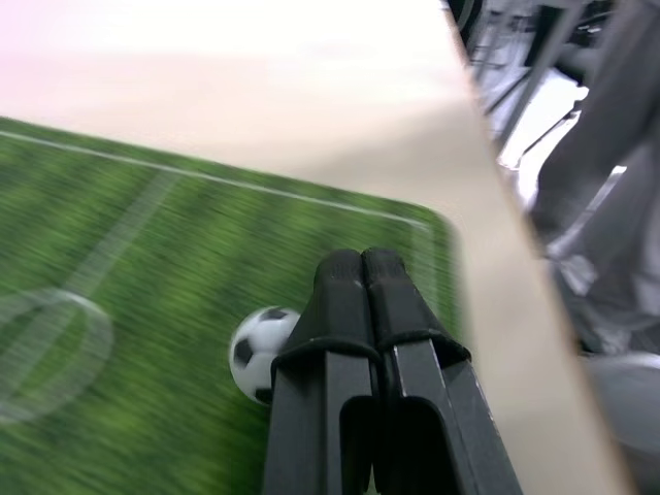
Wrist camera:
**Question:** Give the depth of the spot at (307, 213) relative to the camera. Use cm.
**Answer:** Its depth is about 16.5cm.

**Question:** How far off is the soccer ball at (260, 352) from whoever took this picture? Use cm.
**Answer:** I'd say 10.4cm.

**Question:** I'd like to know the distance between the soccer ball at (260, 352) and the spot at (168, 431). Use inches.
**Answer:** About 1.1in, straight-line.

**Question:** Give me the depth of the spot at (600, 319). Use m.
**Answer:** The depth is 0.892m.

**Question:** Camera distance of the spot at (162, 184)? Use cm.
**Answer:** Depth: 17.0cm.

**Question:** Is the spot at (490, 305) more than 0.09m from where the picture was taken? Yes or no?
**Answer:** yes

